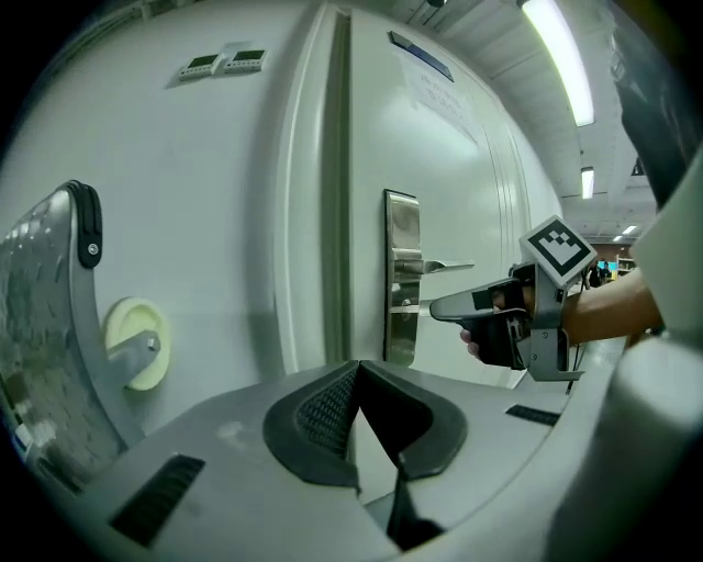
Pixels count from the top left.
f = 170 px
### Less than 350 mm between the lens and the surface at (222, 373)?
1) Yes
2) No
1

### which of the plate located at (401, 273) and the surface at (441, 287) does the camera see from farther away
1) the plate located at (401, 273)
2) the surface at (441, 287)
2

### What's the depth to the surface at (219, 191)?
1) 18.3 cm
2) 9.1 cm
1

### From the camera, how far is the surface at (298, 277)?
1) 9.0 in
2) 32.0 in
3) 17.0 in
1

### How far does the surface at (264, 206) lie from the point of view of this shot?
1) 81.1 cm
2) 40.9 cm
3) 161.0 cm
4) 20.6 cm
4

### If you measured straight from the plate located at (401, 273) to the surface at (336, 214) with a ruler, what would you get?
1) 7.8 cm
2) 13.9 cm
2

